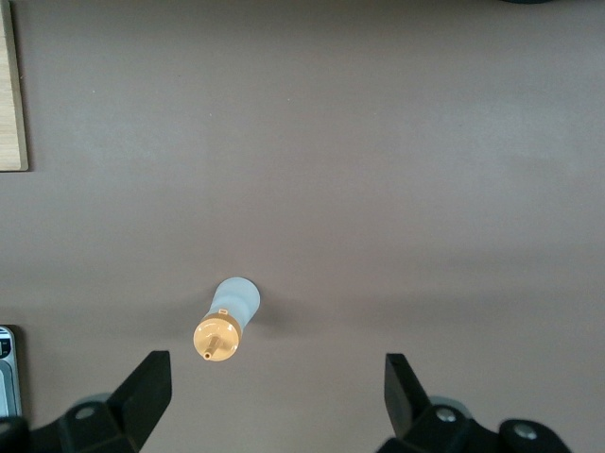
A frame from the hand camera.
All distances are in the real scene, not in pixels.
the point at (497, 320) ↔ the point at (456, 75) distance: 15.3in.
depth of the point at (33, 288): 22.6in.
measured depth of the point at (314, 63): 21.1in.
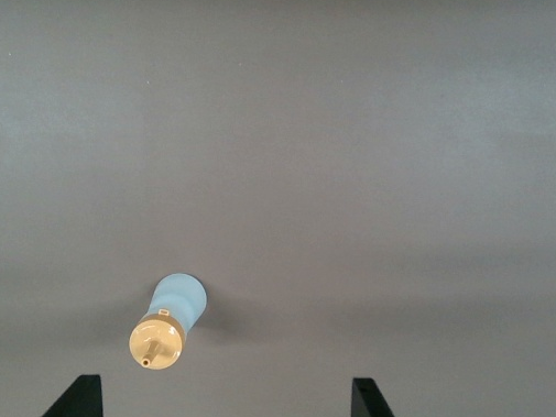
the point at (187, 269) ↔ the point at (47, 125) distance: 10.1in.
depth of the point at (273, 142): 21.9in.
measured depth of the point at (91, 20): 20.9in.
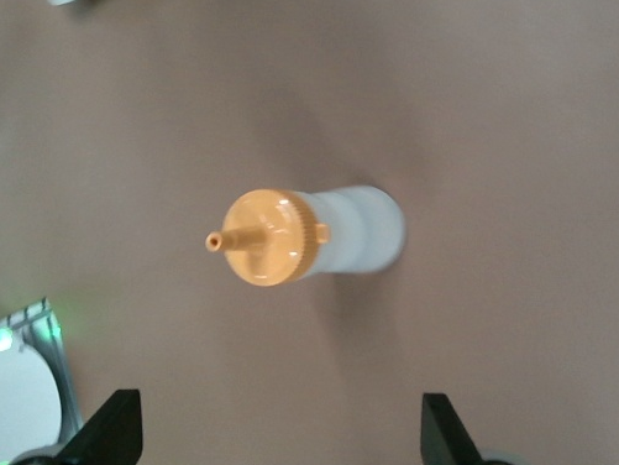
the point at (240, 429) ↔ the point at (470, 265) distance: 10.6in.
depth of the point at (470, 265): 14.0in.
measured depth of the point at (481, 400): 14.0in.
